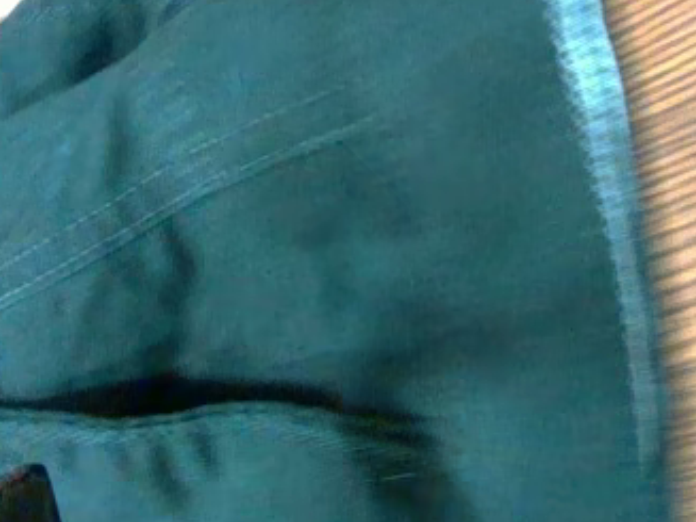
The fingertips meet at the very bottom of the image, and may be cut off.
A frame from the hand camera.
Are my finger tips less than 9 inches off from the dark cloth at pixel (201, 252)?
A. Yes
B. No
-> A.
